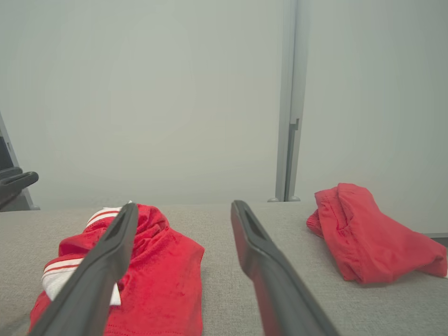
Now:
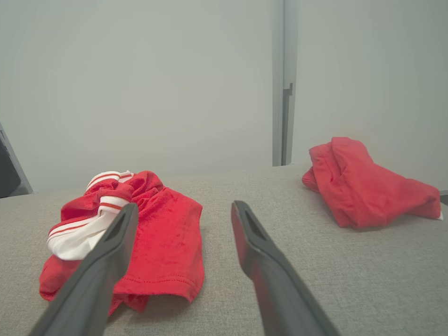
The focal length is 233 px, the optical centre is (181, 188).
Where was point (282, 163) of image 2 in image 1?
[285, 195]
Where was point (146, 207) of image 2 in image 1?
[147, 249]
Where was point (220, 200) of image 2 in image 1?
[222, 238]
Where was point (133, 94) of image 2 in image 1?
[141, 118]
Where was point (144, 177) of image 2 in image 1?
[147, 213]
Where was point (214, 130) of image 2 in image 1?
[219, 158]
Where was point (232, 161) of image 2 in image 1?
[235, 189]
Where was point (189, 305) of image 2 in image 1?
out of view
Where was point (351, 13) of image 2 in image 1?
[359, 56]
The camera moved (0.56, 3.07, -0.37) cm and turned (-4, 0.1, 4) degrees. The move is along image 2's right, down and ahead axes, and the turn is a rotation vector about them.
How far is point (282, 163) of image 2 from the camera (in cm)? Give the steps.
Match in image 1: (285, 195)
Lens distortion: small
Corrected for the turn = (285, 195) rotated by (4, -0.1, -4) degrees = (284, 171)
Parallax in y = 171 - 163 = 8 px, too small to triangulate
Depth by eye: about 81.5 cm
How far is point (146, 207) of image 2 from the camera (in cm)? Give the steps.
Match in image 1: (147, 249)
Lens distortion: small
Corrected for the turn = (147, 249) rotated by (4, -0.1, -4) degrees = (151, 234)
Parallax in y = 234 - 207 = 27 px
Pixels from centre = 234 - 188 = 46 px
Depth = (focal length * move down - pixels from centre * move ahead) / parallax = (233 * 3.07 - 46 * (-0.37)) / 27 = (715.31 - (-17.02)) / 27 = 732.33 / 27 = 27.1 cm
